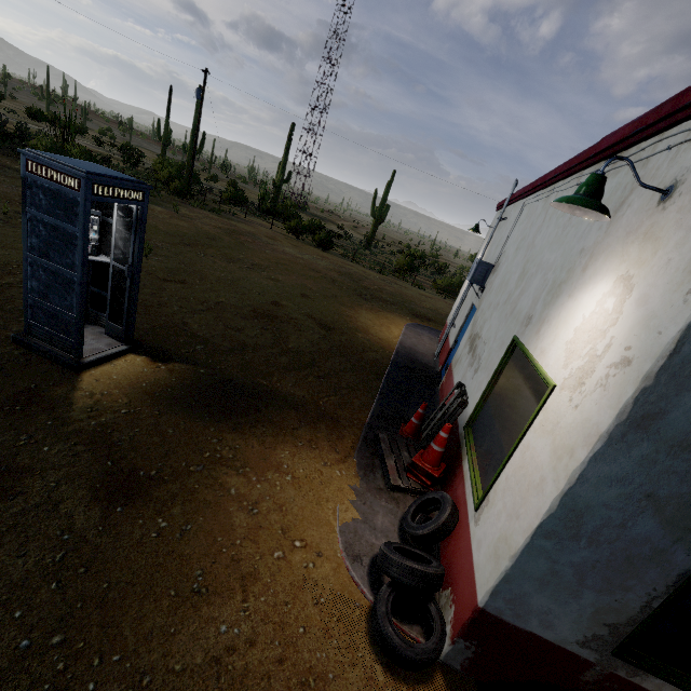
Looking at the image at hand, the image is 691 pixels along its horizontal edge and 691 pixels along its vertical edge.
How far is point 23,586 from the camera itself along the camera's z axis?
2.63 metres

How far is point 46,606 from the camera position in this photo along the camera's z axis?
2584 mm

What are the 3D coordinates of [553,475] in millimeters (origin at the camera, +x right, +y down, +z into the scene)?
(1551, 971, 2578)

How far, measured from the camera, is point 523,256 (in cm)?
598

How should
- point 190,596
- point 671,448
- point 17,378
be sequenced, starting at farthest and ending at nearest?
point 17,378 → point 190,596 → point 671,448

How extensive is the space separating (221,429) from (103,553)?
2.03m

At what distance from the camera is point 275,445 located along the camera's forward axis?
493cm

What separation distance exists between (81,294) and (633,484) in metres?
6.14

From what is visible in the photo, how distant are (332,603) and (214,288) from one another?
29.2 ft

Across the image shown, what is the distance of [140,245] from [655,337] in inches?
240

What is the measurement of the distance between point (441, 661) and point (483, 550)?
3.53 feet

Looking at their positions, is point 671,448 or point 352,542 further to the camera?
point 352,542

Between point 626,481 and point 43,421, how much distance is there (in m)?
5.67

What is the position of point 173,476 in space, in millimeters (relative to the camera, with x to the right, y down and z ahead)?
(-1976, 1505, 3965)

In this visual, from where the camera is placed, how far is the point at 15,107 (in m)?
70.2

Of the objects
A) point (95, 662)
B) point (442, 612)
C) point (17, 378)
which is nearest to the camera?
point (95, 662)

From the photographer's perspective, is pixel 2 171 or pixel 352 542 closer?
pixel 352 542

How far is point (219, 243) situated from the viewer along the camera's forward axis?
16109mm

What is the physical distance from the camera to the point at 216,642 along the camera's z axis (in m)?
2.70

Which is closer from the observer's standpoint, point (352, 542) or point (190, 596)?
point (190, 596)

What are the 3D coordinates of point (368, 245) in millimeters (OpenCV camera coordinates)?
(2912, -12529, 43344)

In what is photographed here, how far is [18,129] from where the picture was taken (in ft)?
77.4

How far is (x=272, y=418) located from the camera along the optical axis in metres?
5.45
